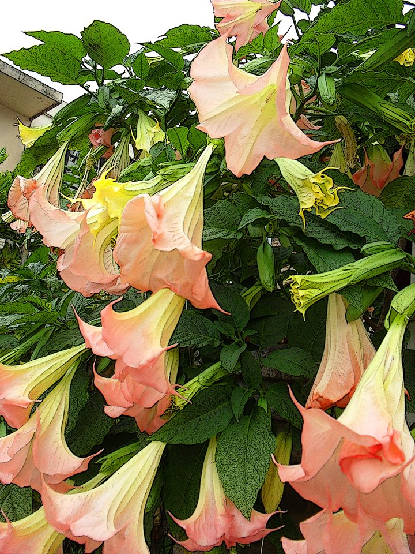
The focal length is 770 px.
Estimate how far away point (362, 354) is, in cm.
106.6
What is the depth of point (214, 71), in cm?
100.9
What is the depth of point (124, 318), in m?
0.976
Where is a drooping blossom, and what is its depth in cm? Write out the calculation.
Position in the image: (168, 240)
Opposite edges: (163, 287), (207, 146)
Size in the image = √((207 − 163)² + (287 − 146)²) = 148 px
Real size ≈ 18.3 cm
Depth = focal length × real size ÷ size in the image = 770 × 18.3 ÷ 148 = 95.2 cm
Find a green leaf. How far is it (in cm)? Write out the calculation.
Position in the image: (245, 458)
Opposite edges: (237, 506), (256, 407)
Size in the image = √((256 − 237)² + (506 − 407)²) = 101 px
Real size ≈ 13.9 cm
Depth = focal length × real size ÷ size in the image = 770 × 13.9 ÷ 101 = 106.0 cm
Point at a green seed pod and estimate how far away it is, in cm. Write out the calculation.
Position in the image: (272, 474)
Opposite edges: (267, 513), (286, 432)
Size in the image = √((286 − 267)² + (513 − 432)²) = 83 px
Real size ≈ 12.5 cm
Depth = focal length × real size ÷ size in the image = 770 × 12.5 ÷ 83 = 116.0 cm
